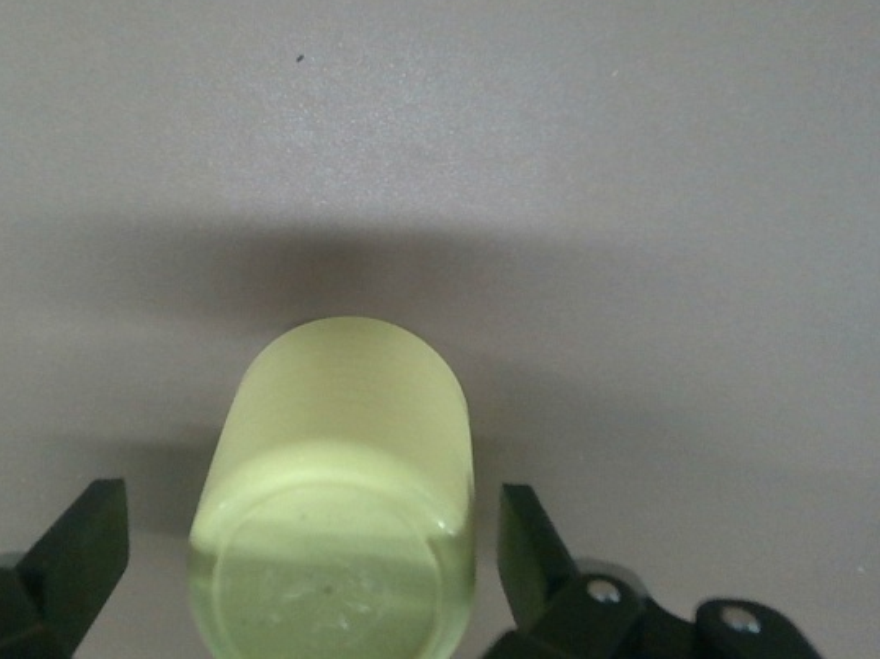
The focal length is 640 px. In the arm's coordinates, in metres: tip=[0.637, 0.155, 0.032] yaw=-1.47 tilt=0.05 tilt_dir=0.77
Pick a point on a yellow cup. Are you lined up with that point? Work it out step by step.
Yellow cup: pixel (332, 532)
Going straight down, the gripper lands at: (319, 499)
Error right in the picture ≈ 0.007 m
Error up in the picture ≈ 0.015 m (measured parallel to the ground, though from here the point appears below the landing spot)
Picture right, in the arm's axes = (cos(yaw), sin(yaw)) = (cos(-1.47), sin(-1.47)) = (0.101, -0.995)
Picture up, in the arm's axes = (-sin(yaw), cos(yaw)) = (0.995, 0.101)
Move = error right · picture right + error up · picture up = 0.007 · (0.101, -0.995) + 0.015 · (0.995, 0.101) = (0.016, -0.005) m
Goal = tip + move = (0.637, 0.155) + (0.016, -0.005) = (0.653, 0.150) m
Length of the move = √(0.016² + (-0.005)²) = 0.017 m
Lined up (within 0.02 m)? 0.017 < 0.02, so yes
